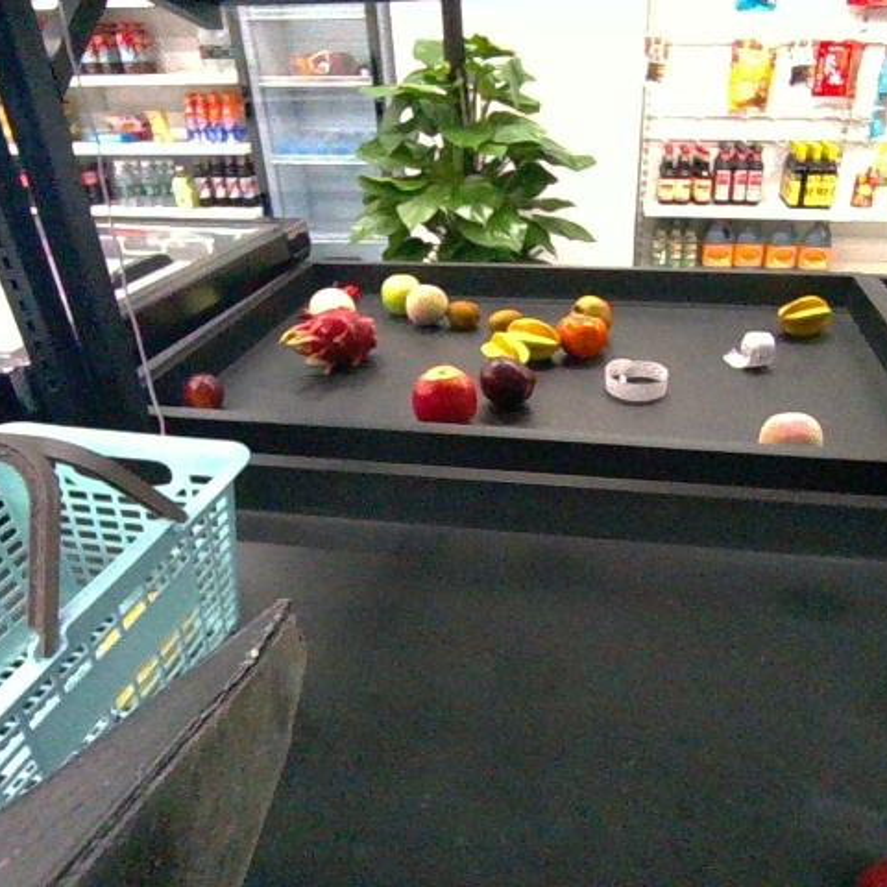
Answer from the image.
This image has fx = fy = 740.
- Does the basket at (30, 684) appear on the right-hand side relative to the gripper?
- nope
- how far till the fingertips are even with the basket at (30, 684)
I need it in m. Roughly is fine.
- 0.20m
